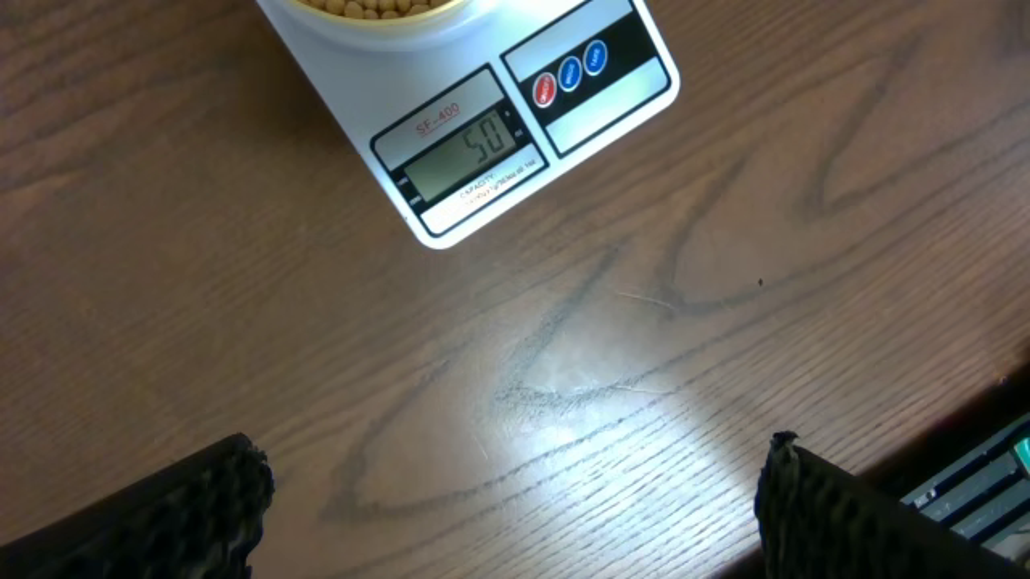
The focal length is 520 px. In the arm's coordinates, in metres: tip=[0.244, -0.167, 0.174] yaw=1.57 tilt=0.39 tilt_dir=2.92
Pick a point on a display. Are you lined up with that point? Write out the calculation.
Display: pixel (480, 143)
Going straight down, the gripper lands at: (486, 328)
Offset right in the picture ≈ -0.004 m
Offset up in the picture ≈ 0.092 m
Picture right, in the arm's axes = (cos(yaw), sin(yaw)) = (cos(1.57), sin(1.57)) = (0.001, 1.000)
Picture up, in the arm's axes = (-sin(yaw), cos(yaw)) = (-1.000, 0.001)
Move = offset right · picture right + offset up · picture up = -0.004 · (0.001, 1.000) + 0.092 · (-1.000, 0.001) = (-0.092, -0.004) m
Goal = tip + move = (0.244, -0.167) + (-0.092, -0.004) = (0.152, -0.171) m
Distance to move = √((-0.092)² + (-0.004)²) = 0.092 m
Lined up (within 0.02 m)? 0.092 ≥ 0.02, so no
